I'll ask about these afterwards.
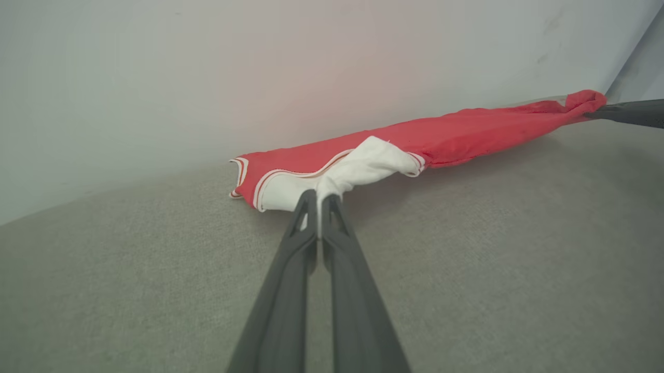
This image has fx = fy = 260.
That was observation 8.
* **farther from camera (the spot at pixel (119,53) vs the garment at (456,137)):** The spot at pixel (119,53).
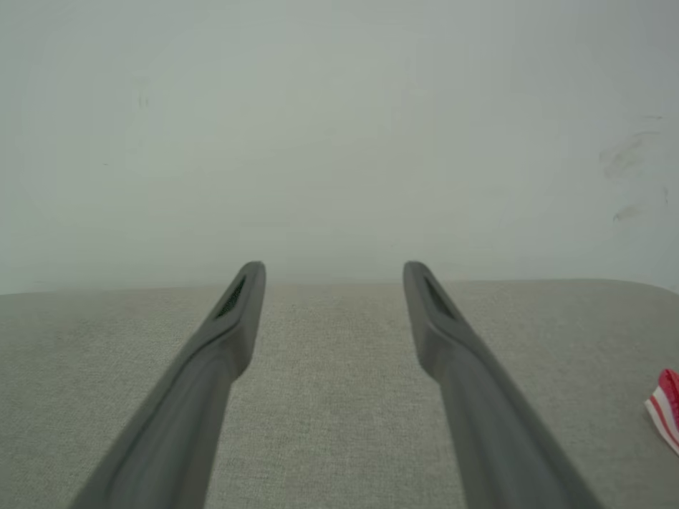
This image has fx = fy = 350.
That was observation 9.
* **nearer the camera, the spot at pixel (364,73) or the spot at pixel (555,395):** The spot at pixel (555,395).
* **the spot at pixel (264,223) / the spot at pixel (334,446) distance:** 17.0 inches.
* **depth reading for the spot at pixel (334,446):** 9.4 inches.
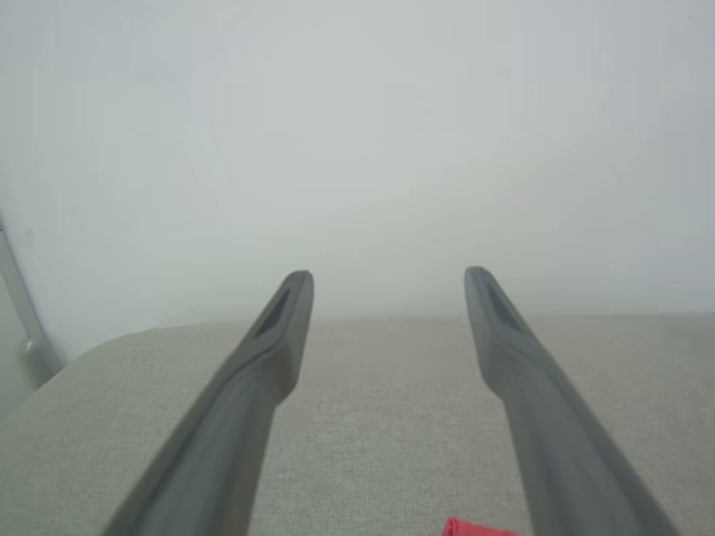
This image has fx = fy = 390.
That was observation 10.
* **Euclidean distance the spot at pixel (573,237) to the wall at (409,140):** 12.7 inches.
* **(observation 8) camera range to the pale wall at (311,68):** 17.8 inches.
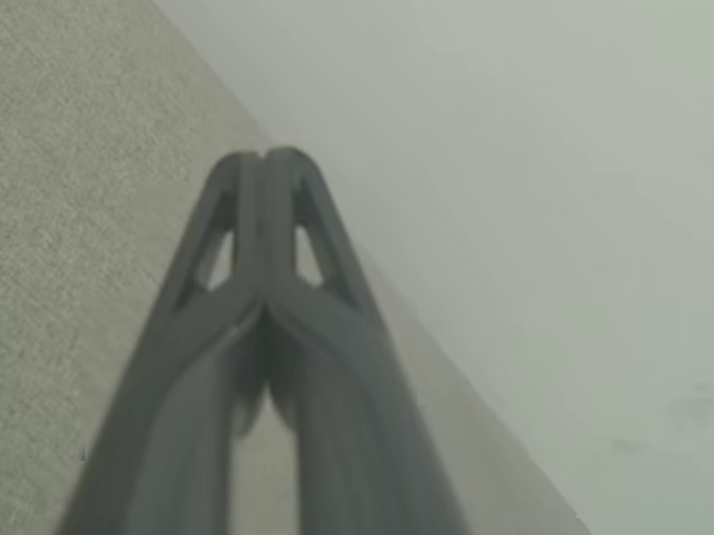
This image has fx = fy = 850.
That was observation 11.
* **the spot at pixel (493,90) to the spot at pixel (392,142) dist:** 3.5 inches.
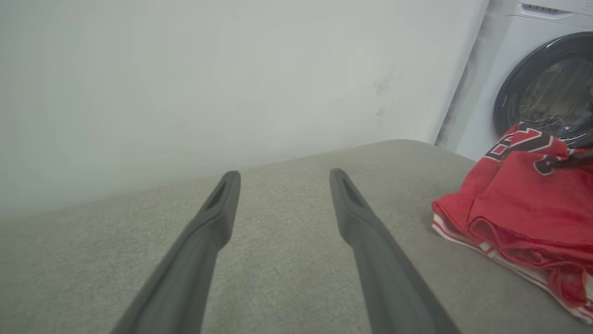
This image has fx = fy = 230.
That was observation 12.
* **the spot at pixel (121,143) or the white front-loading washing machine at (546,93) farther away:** The white front-loading washing machine at (546,93).
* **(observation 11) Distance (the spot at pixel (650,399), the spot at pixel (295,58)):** 20.2 inches.
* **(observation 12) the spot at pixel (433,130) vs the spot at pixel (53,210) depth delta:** 30.4 inches.
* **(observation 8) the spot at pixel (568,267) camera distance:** 7.8 inches.
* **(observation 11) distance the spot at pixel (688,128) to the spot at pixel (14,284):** 22.5 inches.
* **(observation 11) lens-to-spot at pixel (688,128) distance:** 26.4 inches.
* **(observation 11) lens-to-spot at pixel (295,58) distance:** 24.5 inches.
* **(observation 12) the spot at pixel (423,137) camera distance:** 39.3 inches.
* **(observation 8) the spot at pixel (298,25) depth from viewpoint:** 15.9 inches.
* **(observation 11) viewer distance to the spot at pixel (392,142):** 26.6 inches.
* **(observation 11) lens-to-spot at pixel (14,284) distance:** 9.2 inches.
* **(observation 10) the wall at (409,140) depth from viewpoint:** 22.2 inches.
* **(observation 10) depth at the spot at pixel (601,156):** 21.7 inches.
